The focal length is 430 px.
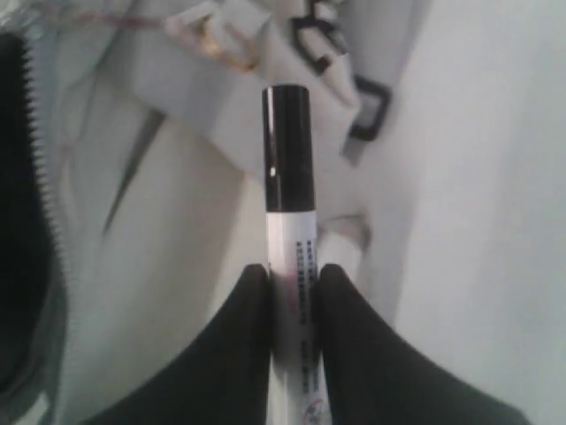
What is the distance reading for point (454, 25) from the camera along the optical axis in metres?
0.23

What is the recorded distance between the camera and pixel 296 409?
0.340 feet

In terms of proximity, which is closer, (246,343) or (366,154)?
(246,343)

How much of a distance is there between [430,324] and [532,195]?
82 millimetres

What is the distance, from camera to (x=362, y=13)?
0.788 feet

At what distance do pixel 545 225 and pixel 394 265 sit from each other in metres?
0.07

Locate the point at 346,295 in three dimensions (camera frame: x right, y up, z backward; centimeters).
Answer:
(1.4, -2.3, -9.8)

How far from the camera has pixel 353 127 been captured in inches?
9.16

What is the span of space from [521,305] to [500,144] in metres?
0.08

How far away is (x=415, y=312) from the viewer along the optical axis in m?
0.23

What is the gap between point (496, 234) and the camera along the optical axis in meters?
0.22

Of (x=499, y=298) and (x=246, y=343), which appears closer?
(x=246, y=343)

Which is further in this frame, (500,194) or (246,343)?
(500,194)

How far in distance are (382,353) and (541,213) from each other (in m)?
0.18

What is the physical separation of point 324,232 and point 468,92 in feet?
0.34

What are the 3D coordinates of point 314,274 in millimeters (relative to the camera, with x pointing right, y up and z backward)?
(8, -20, -108)

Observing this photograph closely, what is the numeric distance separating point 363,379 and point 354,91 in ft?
0.56

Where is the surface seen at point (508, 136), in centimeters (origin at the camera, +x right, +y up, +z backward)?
(11.3, 2.8, -21.9)

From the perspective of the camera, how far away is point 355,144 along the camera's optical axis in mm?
239

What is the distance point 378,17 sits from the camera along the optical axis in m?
0.24

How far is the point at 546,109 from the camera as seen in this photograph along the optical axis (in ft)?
0.71
